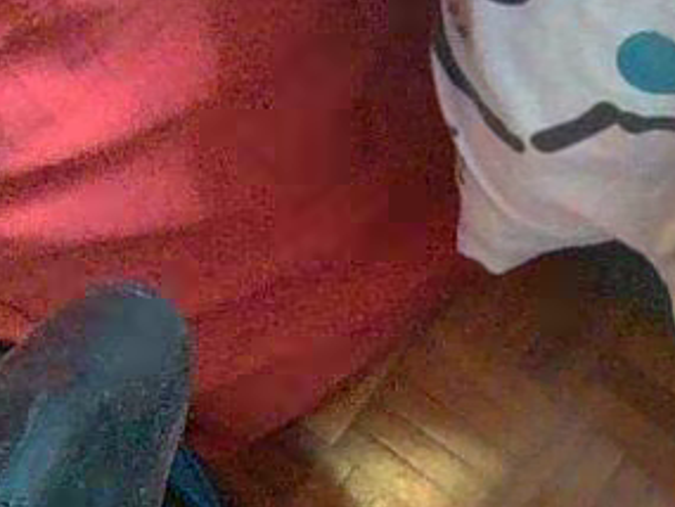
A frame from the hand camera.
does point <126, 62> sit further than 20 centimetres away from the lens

Yes

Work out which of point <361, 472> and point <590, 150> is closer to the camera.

point <590, 150>

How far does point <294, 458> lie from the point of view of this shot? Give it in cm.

70.8

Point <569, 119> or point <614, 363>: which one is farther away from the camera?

point <614, 363>

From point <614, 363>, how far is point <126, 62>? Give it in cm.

45.0

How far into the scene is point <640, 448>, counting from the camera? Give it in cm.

65.2

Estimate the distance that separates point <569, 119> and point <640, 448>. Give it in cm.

35.3

